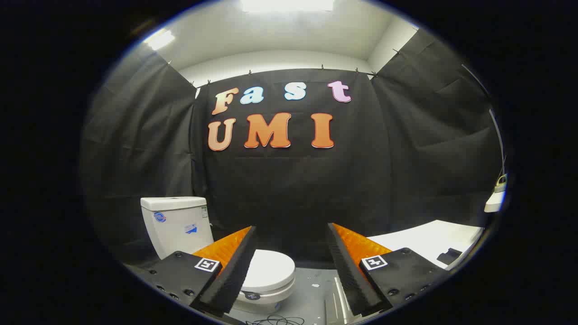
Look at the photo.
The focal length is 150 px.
i need the depth for the point at (267, 265)
I need it in m. Just the number.
Answer: 0.51
Need depth of the point at (290, 182) from the camera. I need it in m. Just the number.
Answer: 1.24
What depth would a depth sensor at the camera report for the point at (323, 99), in m? Just the number.
Answer: 1.26
depth from camera for the point at (230, 196)
I need it in m. Just the number.
Answer: 1.32
